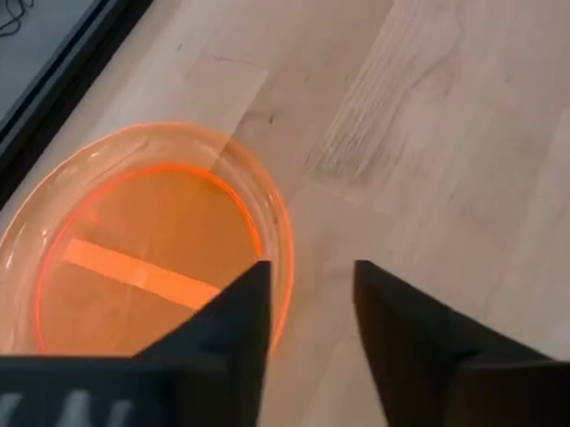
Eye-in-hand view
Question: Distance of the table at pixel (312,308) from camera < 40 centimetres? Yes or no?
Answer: yes

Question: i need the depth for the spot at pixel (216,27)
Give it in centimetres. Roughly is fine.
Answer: 24 centimetres

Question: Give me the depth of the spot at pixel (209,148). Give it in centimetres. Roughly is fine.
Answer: 21 centimetres

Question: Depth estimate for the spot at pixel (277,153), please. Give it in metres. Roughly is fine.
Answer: 0.20 metres

